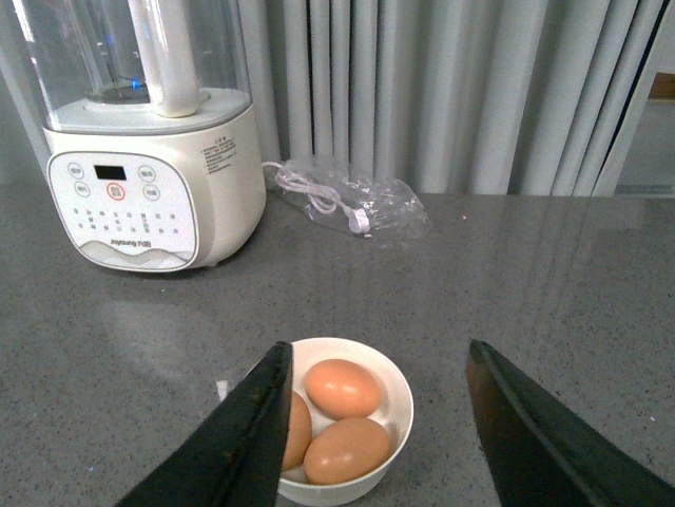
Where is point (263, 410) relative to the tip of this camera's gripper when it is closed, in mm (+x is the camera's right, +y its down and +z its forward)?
(-21, 4, -26)

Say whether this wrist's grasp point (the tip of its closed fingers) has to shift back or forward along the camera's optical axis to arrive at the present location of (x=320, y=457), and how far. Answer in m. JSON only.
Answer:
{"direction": "forward", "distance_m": 0.150}

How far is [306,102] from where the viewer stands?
0.621 metres

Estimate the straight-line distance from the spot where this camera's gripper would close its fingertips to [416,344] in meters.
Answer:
0.302

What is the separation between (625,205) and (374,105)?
16.60 inches

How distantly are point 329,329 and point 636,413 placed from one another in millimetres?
260

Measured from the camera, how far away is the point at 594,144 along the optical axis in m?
0.628

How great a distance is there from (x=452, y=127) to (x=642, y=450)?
0.476 m

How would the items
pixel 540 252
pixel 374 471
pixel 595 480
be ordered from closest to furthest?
pixel 595 480 < pixel 374 471 < pixel 540 252

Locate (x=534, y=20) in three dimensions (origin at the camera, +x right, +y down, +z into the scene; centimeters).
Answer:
(25.2, -30.7, 53.6)

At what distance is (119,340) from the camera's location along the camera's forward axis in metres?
0.393

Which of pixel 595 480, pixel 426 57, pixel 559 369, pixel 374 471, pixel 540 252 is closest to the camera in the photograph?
pixel 595 480

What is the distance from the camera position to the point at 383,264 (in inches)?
20.00

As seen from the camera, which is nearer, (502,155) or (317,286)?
(317,286)

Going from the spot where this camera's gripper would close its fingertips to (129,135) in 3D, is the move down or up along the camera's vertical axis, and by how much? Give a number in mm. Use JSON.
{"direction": "up", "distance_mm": 137}

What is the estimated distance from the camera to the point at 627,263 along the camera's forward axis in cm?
51.0

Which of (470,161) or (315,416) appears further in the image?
(470,161)

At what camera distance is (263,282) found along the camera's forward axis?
1.554 feet

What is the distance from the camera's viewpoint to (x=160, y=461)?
29.1 cm

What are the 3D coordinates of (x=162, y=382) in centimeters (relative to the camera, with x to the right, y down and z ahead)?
(-14.7, 10.4, 35.0)

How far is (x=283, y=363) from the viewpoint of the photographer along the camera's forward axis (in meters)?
0.089

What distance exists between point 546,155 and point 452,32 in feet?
0.782

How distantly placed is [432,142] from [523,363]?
1.289 ft

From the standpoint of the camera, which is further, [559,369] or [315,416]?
[559,369]

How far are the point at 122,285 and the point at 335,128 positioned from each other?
1.214ft

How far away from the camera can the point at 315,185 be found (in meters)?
0.610

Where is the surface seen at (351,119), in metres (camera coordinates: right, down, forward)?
(0.020, -0.210, 0.634)
